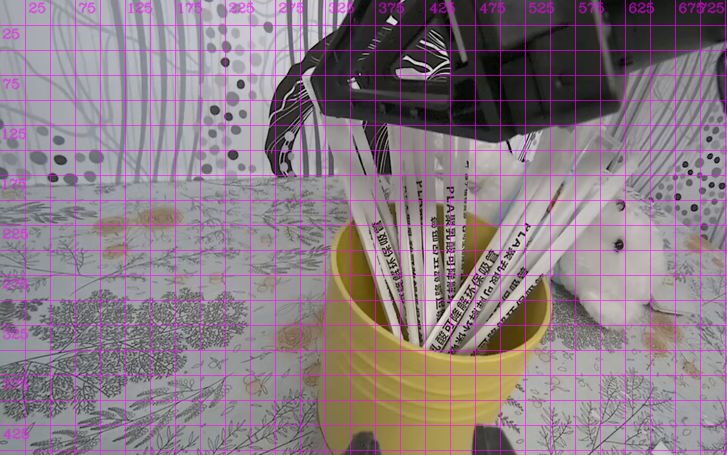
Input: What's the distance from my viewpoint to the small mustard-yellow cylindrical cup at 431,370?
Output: 17 centimetres.
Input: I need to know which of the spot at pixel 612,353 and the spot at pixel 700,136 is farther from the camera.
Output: The spot at pixel 700,136.
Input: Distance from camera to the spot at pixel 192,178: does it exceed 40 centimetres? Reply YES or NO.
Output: YES.
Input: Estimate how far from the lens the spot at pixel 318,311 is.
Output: 39 centimetres.
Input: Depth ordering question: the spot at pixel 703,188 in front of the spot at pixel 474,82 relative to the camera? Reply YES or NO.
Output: NO.
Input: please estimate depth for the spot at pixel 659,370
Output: 38 centimetres.
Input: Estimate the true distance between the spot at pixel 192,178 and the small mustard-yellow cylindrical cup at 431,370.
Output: 47 centimetres.
